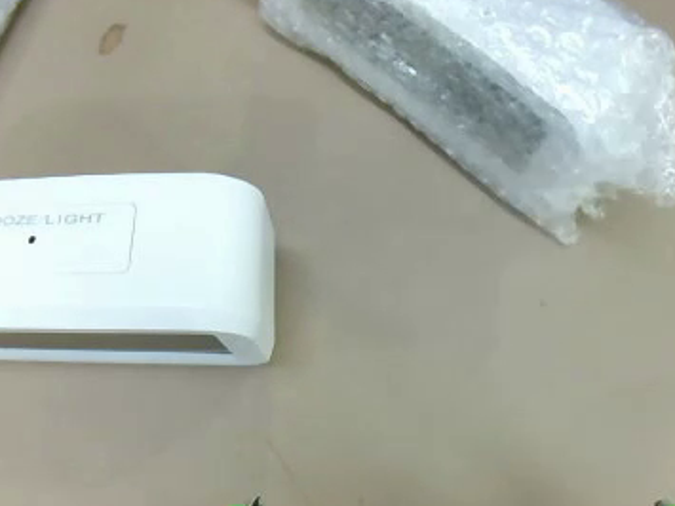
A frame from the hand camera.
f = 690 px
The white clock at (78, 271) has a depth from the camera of 8 in.
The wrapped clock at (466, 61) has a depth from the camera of 8 in.
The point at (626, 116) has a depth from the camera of 8 in.
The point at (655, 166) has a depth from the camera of 8 in.
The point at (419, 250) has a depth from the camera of 10 in.
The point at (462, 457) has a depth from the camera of 10 in.
